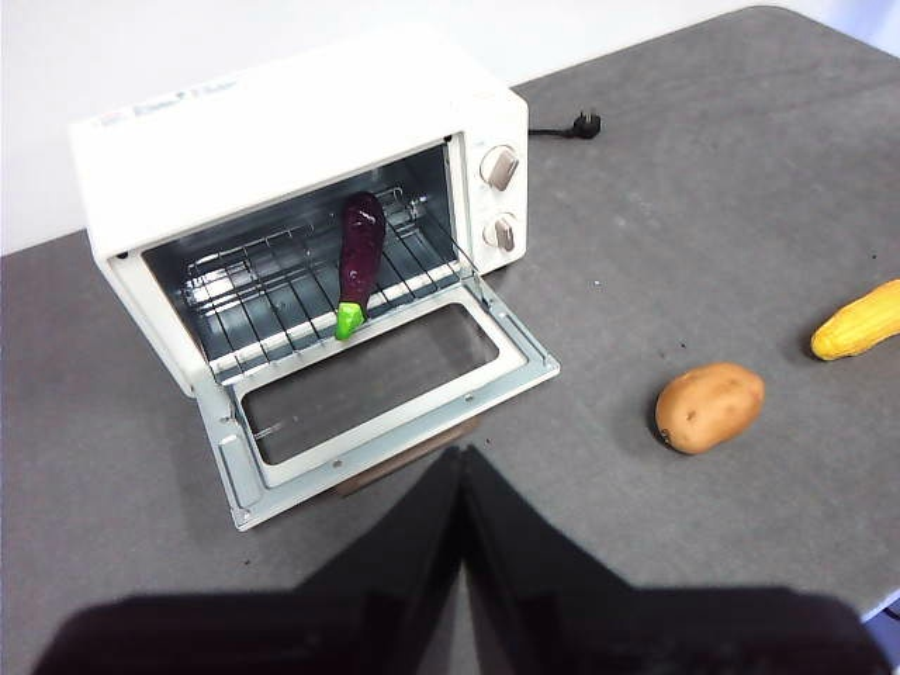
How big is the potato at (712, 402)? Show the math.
Real size ~ 9.2 cm
Edge pixels: (659, 430), (760, 379)
Size in pixels = sqrt((760 - 659)**2 + (430 - 379)**2) = 113 px
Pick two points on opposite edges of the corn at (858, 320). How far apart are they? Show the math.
Real size ~ 4.2 cm
Edge pixels: (849, 303), (872, 345)
Size in pixels = sqrt((872 - 849)**2 + (345 - 303)**2) = 48 px
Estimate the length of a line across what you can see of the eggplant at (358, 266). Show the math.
Real size ~ 3.3 cm
Edge pixels: (339, 265), (377, 267)
Size in pixels = sqrt((377 - 339)**2 + (267 - 265)**2) = 38 px
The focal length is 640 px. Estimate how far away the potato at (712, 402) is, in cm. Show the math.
Depth = focal length * real size / size in pixels = 640 * 9.2 / 113 = 52.1 cm
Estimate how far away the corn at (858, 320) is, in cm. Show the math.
Depth = focal length * real size / size in pixels = 640 * 4.2 / 48 = 56.0 cm
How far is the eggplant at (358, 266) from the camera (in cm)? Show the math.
Depth = focal length * real size / size in pixels = 640 * 3.3 / 38 = 55.6 cm
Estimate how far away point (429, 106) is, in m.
0.541
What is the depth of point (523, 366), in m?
0.555
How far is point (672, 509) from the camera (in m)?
0.510
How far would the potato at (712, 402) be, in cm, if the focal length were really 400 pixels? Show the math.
Depth = focal length * real size / size in pixels = 400 * 9.2 / 113 = 32.6 cm
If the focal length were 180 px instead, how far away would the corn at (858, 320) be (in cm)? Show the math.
Depth = focal length * real size / size in pixels = 180 * 4.2 / 48 = 15.8 cm
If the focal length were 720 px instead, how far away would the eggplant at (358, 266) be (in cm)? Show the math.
Depth = focal length * real size / size in pixels = 720 * 3.3 / 38 = 62.5 cm
